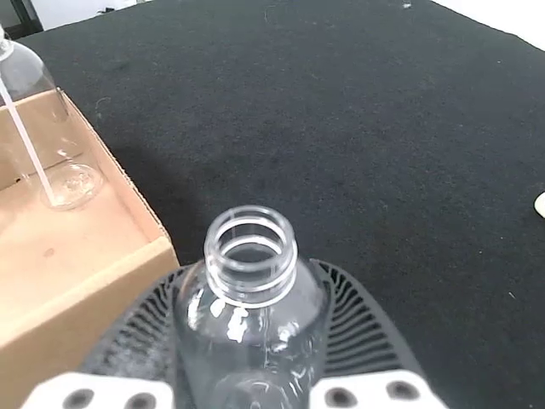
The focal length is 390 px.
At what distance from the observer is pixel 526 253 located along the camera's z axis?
248 mm

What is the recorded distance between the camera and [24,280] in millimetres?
243

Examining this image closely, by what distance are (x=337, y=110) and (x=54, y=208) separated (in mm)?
238

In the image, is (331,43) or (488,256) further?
(331,43)

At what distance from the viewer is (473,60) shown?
375mm

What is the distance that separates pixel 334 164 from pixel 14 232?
0.233 meters

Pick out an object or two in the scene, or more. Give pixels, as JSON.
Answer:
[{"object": "clear bottle", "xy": [251, 294]}]

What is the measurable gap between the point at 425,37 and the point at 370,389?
1.336 ft

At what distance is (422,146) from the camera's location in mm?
310

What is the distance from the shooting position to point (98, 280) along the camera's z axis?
0.537ft

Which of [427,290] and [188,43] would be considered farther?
[188,43]

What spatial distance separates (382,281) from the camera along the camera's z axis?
240 millimetres

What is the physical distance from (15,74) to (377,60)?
308 millimetres

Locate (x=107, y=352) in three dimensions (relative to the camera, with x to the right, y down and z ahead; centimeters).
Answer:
(-3.7, 3.5, 8.9)

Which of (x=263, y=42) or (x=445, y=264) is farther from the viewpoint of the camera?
(x=263, y=42)

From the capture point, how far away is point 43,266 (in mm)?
249

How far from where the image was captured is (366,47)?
39.7 cm

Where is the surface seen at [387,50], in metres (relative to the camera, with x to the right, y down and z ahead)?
(0.120, -0.150, 0.391)
